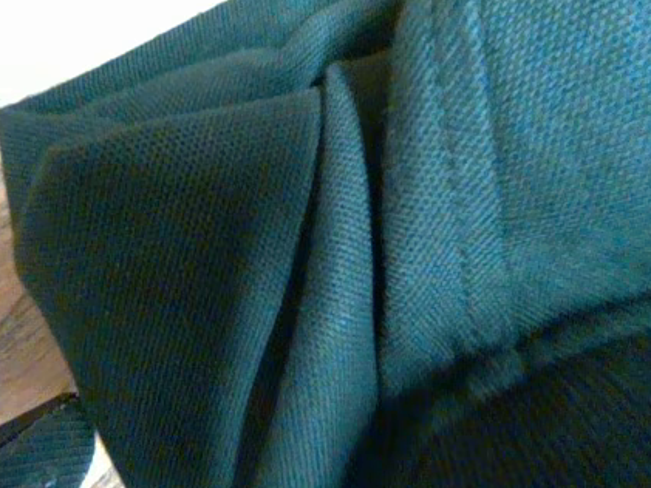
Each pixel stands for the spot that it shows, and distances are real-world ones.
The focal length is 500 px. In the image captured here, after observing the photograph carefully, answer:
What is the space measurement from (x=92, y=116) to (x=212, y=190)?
36mm

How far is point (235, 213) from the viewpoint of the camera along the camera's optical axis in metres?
0.073

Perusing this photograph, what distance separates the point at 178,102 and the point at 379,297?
51 millimetres

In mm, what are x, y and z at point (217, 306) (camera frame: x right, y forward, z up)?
(-16, 75, -9)

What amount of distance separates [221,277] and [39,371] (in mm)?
57

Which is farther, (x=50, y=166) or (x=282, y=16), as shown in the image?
(x=282, y=16)

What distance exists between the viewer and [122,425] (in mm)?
82

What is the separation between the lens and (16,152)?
9.2cm

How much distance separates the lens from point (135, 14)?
0.322 ft

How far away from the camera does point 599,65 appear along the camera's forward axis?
0.209ft

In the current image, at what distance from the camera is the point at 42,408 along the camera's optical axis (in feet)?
0.277

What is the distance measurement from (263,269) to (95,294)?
28 mm

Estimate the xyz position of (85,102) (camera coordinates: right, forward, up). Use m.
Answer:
(-0.045, 0.096, 0.027)

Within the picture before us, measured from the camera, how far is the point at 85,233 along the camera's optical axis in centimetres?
7.7

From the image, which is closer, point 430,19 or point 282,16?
point 430,19

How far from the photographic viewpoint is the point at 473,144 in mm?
66

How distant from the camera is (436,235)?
6.8cm

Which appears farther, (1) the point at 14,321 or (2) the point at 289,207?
(1) the point at 14,321

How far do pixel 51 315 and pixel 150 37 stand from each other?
0.185ft

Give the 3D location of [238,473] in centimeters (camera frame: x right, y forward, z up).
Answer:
(-1.4, 7.9, -3.6)
